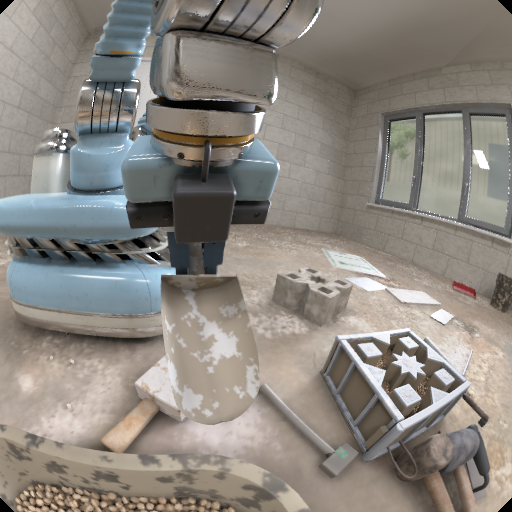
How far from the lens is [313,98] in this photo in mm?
2468

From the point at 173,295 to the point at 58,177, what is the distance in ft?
1.691

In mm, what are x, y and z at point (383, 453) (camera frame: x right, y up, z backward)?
(200, -310, -185)

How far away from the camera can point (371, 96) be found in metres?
2.305

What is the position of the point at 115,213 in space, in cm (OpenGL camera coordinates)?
(-22.4, 6.8, -28.3)

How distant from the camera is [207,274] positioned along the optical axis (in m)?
0.198

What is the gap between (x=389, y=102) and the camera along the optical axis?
6.675ft

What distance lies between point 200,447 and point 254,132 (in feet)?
1.191

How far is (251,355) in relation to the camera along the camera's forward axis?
0.559 ft

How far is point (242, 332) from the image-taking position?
0.182 meters

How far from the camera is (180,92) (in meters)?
0.066

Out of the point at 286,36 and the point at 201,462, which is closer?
the point at 286,36

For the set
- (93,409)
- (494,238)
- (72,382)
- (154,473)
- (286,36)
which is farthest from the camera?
(494,238)

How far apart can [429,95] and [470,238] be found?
1808mm

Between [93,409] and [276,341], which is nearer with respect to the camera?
[93,409]

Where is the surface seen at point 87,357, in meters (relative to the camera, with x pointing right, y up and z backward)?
(-0.340, -0.205, -0.298)

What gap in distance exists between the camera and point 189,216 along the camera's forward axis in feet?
0.341

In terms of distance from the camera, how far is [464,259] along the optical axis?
1374mm

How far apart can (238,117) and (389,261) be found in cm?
219.2

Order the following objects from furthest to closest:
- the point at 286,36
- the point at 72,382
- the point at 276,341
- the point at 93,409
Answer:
1. the point at 276,341
2. the point at 72,382
3. the point at 93,409
4. the point at 286,36

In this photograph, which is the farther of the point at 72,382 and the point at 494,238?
the point at 494,238

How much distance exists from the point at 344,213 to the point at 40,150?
11.258 feet

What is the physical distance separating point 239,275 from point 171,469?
79.7cm
